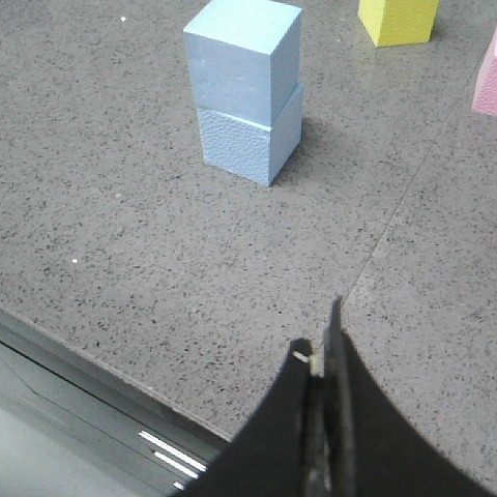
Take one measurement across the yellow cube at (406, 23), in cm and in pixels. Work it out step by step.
True size ≈ 7.4 cm
Opposite edges: (362, 23), (433, 23)
Apparent size = 433 - 362 = 71 px
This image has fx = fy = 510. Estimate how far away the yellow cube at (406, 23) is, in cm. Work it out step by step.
Distance from the camera = focal length · true size / apparent size = 510 · 7.4 / 71 = 53.2 cm
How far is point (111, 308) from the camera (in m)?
0.333
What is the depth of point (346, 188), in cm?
41.2
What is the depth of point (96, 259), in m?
0.355
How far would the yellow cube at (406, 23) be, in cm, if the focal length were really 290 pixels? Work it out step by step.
Distance from the camera = focal length · true size / apparent size = 290 · 7.4 / 71 = 30.2 cm
